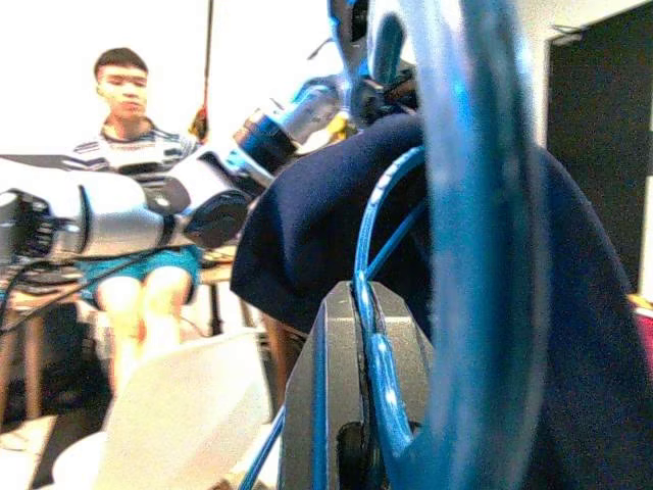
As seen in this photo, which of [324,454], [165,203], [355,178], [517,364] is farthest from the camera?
[165,203]

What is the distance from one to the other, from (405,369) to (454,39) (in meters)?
0.045

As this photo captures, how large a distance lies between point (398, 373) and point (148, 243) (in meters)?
0.305

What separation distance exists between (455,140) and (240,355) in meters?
0.853

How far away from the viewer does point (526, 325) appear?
0.031 m

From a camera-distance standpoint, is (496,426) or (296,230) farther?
(296,230)

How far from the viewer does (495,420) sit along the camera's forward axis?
0.032m

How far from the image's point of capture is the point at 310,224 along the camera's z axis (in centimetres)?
12.4

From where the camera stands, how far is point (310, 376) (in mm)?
67

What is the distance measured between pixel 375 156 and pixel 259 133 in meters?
0.243

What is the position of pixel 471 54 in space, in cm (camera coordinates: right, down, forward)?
(1.2, -1.4, 3.1)

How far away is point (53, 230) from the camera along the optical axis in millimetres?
270

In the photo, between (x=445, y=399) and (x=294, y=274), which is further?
(x=294, y=274)

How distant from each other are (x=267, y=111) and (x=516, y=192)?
0.332m

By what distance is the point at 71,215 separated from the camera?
0.275 metres

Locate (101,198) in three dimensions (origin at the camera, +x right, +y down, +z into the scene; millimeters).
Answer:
(-162, -29, 293)

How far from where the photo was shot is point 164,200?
1.075 feet

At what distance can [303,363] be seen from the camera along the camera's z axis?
0.070m

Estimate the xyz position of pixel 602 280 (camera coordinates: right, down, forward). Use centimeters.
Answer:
(7.0, 1.0, 10.0)

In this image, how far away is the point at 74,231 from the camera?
0.915ft

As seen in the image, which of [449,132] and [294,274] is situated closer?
[449,132]

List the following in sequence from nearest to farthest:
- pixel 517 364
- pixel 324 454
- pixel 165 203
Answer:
pixel 517 364 < pixel 324 454 < pixel 165 203

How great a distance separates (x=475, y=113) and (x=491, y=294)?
14 millimetres
